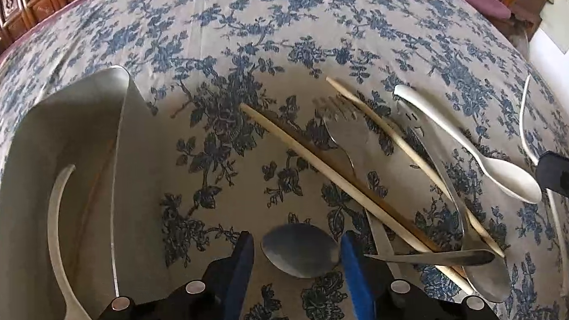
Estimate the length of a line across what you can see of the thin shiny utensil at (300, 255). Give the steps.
Real size ≈ 2.8 cm
Edges: (300, 223), (300, 278)
Size in the image = 278 - 223 = 55 px
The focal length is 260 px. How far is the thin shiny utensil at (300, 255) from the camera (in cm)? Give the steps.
Distance from the camera = focal length × real size / size in the image = 260 × 2.8 / 55 = 13.2 cm
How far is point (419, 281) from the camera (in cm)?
13.3
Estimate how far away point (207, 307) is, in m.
0.07
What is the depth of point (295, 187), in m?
0.16
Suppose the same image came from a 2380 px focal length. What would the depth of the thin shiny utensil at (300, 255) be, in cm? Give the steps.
Distance from the camera = focal length × real size / size in the image = 2380 × 2.8 / 55 = 121.2 cm
